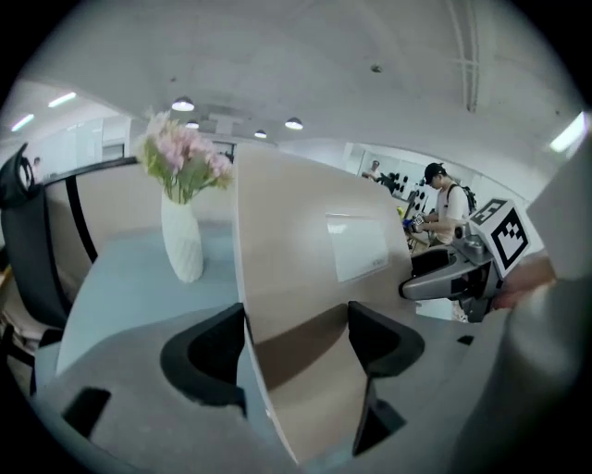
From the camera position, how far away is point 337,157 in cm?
420.8

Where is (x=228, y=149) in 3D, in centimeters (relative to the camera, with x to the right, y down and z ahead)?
(-331.2, -429.0, 594.8)

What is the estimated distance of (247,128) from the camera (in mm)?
5298

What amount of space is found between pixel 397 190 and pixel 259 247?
569.2 cm

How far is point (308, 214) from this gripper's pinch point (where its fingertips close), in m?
0.07

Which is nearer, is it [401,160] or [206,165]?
[206,165]

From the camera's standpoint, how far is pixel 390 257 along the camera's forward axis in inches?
5.82

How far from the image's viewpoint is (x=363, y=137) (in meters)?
3.08

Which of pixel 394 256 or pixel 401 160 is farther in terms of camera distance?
pixel 401 160

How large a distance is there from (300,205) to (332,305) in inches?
3.50

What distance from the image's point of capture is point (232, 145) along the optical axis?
5894 millimetres

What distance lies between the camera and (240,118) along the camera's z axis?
4.67 meters

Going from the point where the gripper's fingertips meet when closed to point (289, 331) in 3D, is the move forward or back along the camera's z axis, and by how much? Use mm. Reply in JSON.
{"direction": "back", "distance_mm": 20}

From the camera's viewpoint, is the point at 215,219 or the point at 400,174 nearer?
the point at 215,219

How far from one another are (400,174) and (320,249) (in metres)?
5.69

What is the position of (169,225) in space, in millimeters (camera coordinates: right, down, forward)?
(-218, -17, 194)

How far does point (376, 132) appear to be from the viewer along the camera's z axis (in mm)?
2756

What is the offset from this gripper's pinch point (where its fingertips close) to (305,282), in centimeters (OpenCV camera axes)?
(0.0, -1.7, -0.7)

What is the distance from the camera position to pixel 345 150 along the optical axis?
3.89 meters

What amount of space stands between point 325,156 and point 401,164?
273.6cm

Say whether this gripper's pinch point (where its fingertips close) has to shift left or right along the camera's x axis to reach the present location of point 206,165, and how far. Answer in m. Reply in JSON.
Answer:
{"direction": "left", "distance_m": 0.139}

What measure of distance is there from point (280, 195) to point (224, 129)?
677.5 cm

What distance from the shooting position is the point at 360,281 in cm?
12.2

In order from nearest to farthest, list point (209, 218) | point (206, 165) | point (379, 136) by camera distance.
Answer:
point (206, 165)
point (209, 218)
point (379, 136)

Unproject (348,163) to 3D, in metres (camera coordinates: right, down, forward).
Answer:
(1.860, -2.511, 4.386)

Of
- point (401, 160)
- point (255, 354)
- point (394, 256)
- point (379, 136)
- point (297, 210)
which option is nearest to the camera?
point (255, 354)

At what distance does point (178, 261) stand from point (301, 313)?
0.881 feet
